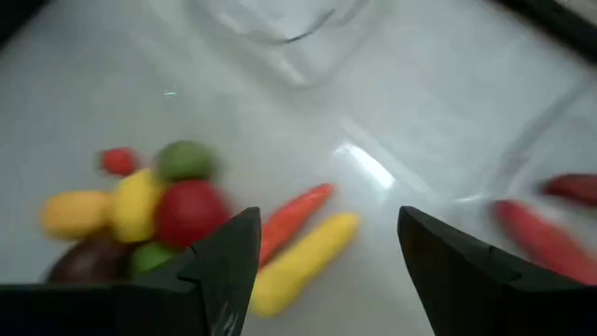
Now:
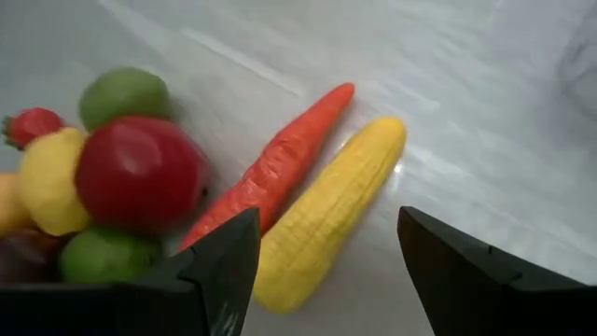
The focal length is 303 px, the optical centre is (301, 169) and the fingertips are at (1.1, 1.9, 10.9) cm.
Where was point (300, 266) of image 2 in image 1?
[282, 293]
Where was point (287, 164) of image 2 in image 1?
[281, 231]
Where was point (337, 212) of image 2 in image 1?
[307, 267]
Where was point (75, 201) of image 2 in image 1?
[146, 222]
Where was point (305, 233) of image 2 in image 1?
[287, 276]
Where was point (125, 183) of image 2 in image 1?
[184, 221]
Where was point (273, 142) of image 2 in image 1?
[275, 214]
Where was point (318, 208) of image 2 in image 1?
[296, 263]
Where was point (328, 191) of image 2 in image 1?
[304, 254]
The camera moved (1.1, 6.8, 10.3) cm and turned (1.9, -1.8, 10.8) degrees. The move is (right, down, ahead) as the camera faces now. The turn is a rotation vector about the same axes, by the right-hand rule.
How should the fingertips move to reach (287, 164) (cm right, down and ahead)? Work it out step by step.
In image 1: (281, 231)
Lens distortion: small
With the camera's turn undone = (281, 231) rotated by (-1.9, 1.8, -10.8) degrees = (303, 243)
Disparity in y = 243 - 164 = 79 px
Pixels from centre = 243 - 169 = 74 px
Depth = (focal length · move down - pixels from centre · move ahead) / disparity = (303 · 6.8 - 74 · 10.3) / 79 = (2060.4 - 762.2) / 79 = 1298.2 / 79 = 16.4 cm
Right of the camera = (x - centre x) · depth / focal length = (287 - 301) · 16.4 / 303 = -0.8 cm
Down from the camera = (y - centre y) · depth / focal length = (164 - 169) · 16.4 / 303 = -0.3 cm
From the fingertips = (right, down, depth) - fingertips = (-0.8, -0.3, 16.4) - (1.1, 1.9, 10.9) = (-1.9, -2.2, 5.5) cm
Is that point where the fingertips would close? no
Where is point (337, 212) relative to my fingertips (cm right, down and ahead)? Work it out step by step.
In image 1: (307, 267)
Lens distortion: small
With the camera's turn undone = (307, 267) rotated by (-1.9, 1.8, -10.8) degrees = (336, 275)
Disparity in y = 275 - 212 = 63 px
Pixels from centre = 275 - 169 = 106 px
Depth = (focal length · move down - pixels from centre · move ahead) / disparity = (303 · 6.8 - 106 · 10.3) / 63 = (2060.4 - 1091.8) / 63 = 968.6 / 63 = 15.4 cm
Right of the camera = (x - centre x) · depth / focal length = (337 - 301) · 15.4 / 303 = 1.8 cm
Down from the camera = (y - centre y) · depth / focal length = (212 - 169) · 15.4 / 303 = 2.2 cm
From the fingertips = (right, down, depth) - fingertips = (1.8, 2.2, 15.4) - (1.1, 1.9, 10.9) = (0.7, 0.3, 4.5) cm
Is that point where the fingertips would close? no
